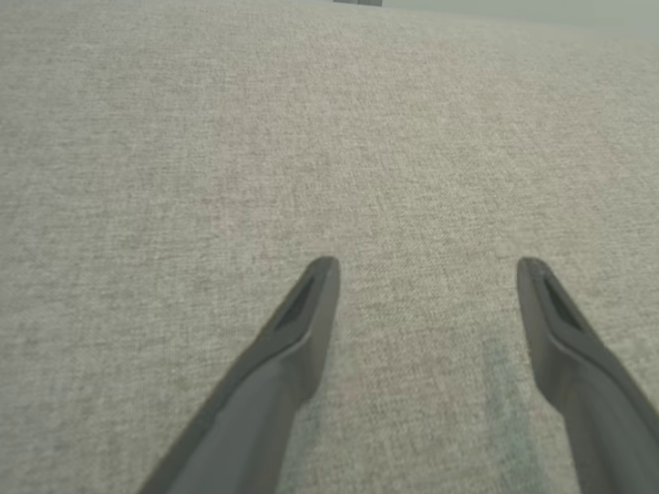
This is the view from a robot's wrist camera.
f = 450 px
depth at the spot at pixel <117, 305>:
0.116m
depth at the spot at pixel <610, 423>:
0.062m
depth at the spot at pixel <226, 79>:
0.189m
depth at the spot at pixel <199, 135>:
0.162m
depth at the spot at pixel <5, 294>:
0.117m
